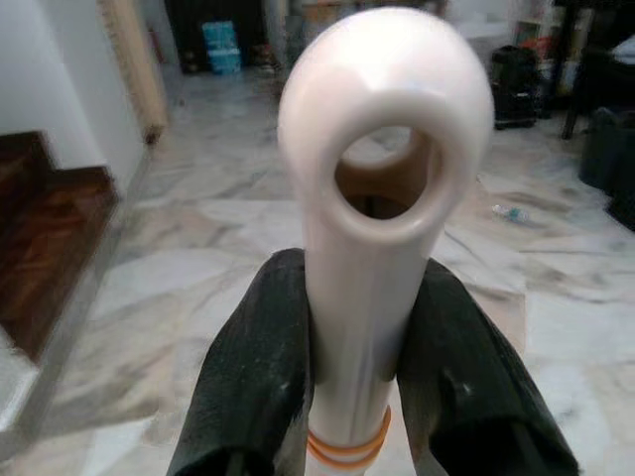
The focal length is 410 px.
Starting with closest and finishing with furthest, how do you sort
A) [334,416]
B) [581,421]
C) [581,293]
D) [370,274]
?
1. [370,274]
2. [334,416]
3. [581,421]
4. [581,293]

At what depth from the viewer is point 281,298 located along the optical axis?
7.1cm

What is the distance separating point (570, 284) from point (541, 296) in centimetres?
11.1

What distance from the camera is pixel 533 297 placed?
1110 millimetres

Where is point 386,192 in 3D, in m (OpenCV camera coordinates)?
(0.011, -0.007, 0.066)

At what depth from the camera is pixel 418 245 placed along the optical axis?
62 mm

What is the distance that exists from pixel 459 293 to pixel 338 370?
0.092 feet

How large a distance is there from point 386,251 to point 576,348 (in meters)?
1.124

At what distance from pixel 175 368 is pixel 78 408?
0.726 feet

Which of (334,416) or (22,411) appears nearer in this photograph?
(334,416)

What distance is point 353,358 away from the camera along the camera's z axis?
2.98 inches

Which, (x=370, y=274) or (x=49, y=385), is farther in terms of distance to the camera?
(x=49, y=385)

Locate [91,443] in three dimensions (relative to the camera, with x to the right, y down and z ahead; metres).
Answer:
(-0.488, 0.443, 0.858)

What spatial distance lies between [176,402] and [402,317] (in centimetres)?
98.9

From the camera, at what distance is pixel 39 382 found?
92.1 centimetres

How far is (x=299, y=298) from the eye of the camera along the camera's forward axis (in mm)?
72

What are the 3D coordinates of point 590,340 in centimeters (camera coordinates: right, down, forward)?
(66.6, 25.5, 98.3)

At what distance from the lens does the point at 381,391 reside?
0.088 meters

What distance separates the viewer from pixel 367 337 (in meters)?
0.072

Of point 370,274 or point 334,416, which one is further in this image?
point 334,416

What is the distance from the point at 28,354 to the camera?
908 millimetres

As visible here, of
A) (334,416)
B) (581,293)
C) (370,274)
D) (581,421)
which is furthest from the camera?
(581,293)

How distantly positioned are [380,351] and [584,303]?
1238 mm
